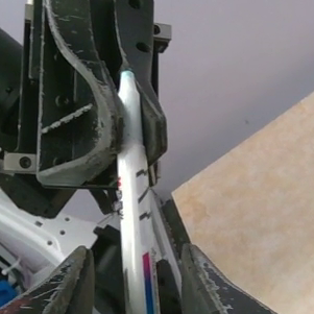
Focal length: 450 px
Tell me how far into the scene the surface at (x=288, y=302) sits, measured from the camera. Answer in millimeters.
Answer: 483 millimeters.
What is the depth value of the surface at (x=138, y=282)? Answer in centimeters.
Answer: 13.3 centimeters.
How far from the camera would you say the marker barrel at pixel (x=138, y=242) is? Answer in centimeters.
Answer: 13.9 centimeters.
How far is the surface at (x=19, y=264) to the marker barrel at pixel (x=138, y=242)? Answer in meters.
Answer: 0.781 meters.
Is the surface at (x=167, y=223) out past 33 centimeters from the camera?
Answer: Yes.
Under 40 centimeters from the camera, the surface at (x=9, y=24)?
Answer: No.
